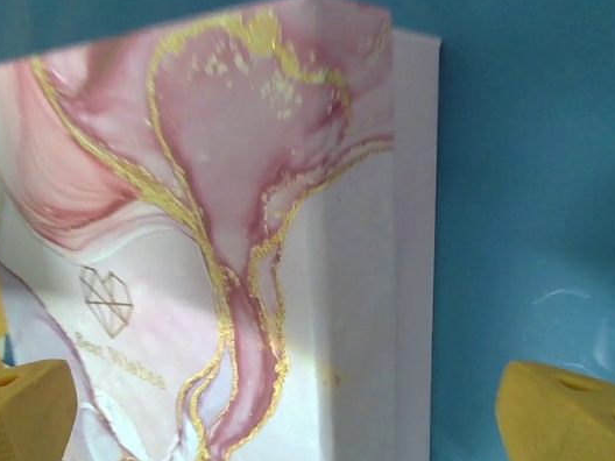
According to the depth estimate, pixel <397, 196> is 10.8 centimetres from the camera.
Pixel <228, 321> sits 9.7 centimetres from the camera.
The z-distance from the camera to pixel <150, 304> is 11.3 centimetres.
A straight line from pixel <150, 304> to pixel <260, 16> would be 7.4 centimetres long.
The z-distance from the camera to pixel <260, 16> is 7.3 centimetres.
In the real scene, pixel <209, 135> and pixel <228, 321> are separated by 3.9 centimetres, point to point.
